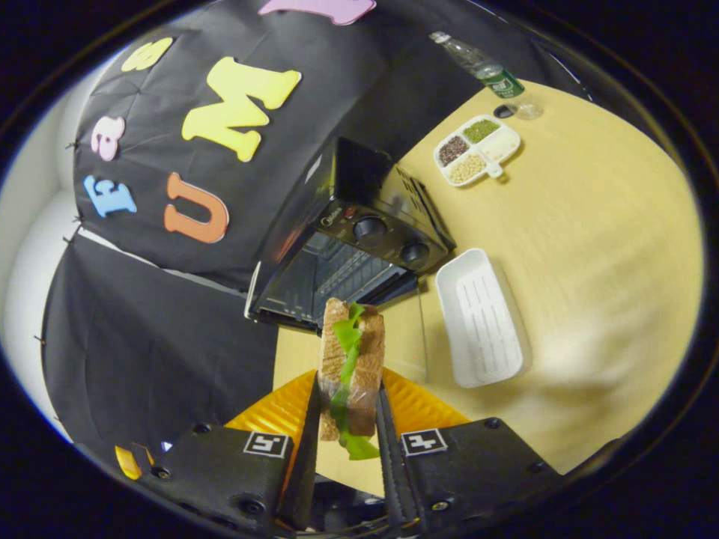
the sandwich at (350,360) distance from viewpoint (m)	0.119
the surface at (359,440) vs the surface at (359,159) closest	surface at (359,440)
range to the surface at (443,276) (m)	0.285
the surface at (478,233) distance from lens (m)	0.301
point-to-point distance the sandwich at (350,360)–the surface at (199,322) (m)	1.174
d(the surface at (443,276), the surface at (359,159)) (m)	0.220
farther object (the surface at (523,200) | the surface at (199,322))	surface at (199,322)
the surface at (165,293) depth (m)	0.858
